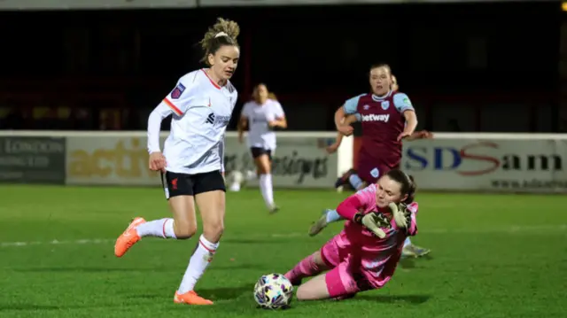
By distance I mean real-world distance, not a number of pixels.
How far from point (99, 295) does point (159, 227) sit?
3.09 feet

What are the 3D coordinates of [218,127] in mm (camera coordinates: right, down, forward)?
(-490, -240, 16797)

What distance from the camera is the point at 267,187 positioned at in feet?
113

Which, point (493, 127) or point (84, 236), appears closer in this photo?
point (84, 236)

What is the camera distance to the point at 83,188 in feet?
153

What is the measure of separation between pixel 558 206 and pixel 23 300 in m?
22.8

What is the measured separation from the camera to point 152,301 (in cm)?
1681

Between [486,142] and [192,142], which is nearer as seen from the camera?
[192,142]

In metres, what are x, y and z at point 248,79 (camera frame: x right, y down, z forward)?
(-0.96, -2.19, 61.50)

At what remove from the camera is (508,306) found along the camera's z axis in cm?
1678

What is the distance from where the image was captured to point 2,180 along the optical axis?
49000mm

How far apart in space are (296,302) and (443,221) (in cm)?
1597

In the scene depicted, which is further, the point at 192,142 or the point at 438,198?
the point at 438,198

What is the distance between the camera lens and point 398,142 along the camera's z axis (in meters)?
22.8

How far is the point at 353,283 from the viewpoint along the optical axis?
54.2 feet

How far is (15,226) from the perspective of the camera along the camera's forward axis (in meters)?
30.0

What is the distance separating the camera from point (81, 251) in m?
24.1

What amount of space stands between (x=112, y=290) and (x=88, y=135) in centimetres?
3091

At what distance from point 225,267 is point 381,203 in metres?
5.69

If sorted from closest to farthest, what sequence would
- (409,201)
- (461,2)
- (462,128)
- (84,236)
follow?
(409,201), (84,236), (461,2), (462,128)

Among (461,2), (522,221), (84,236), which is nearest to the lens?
(84,236)

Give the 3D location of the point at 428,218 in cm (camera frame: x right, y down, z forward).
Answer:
(219, 90, 3372)

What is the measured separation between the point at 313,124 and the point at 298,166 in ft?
68.8
